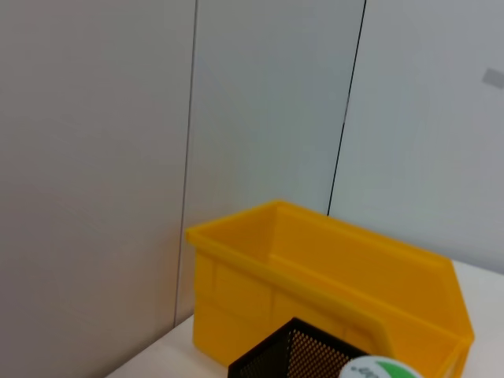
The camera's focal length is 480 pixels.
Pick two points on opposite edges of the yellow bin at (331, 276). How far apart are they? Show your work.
True size ~ 22.8 cm
Edge pixels: (194, 281), (461, 295)
Apparent size = sqrt((461 - 194)**2 + (295 - 281)**2) = 267 px
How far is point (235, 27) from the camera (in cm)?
45.3
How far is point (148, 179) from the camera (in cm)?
40.1
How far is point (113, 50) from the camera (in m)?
0.336
